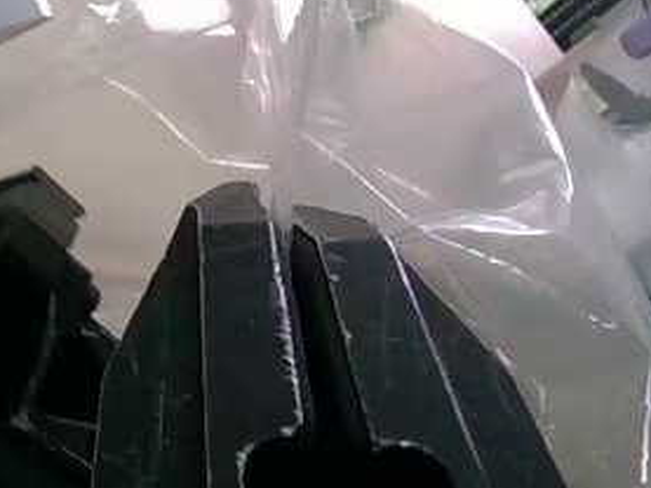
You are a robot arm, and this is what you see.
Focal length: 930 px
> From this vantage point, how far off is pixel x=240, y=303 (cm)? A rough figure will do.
That's 7 centimetres.
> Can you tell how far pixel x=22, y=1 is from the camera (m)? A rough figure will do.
0.14 metres or so.
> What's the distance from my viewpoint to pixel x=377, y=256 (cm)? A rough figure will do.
Roughly 8 centimetres from the viewpoint.
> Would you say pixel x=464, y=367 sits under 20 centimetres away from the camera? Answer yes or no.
Yes.
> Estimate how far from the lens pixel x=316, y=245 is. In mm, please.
It's about 86 millimetres away.
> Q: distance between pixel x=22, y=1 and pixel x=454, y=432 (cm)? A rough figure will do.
About 11 centimetres, straight-line.
